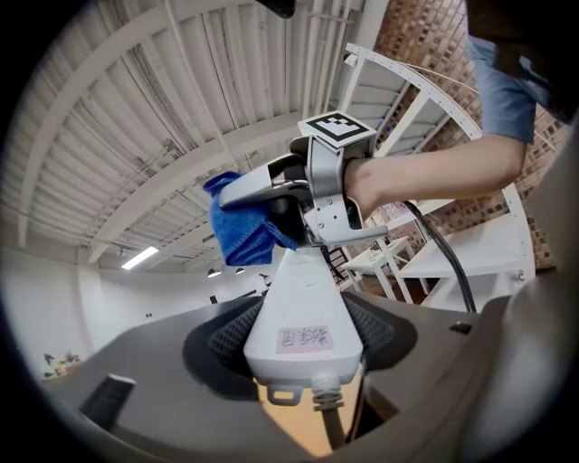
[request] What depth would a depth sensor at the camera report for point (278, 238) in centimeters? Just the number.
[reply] 13.1
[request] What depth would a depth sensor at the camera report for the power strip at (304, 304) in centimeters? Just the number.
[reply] 8.1
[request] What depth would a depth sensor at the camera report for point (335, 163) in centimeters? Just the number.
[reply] 10.5
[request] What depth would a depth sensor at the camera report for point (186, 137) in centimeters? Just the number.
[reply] 120.6
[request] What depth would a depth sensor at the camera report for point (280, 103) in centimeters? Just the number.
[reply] 141.6
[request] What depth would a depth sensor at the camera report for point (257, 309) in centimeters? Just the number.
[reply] 8.0
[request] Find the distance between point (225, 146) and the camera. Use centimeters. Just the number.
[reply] 133.2
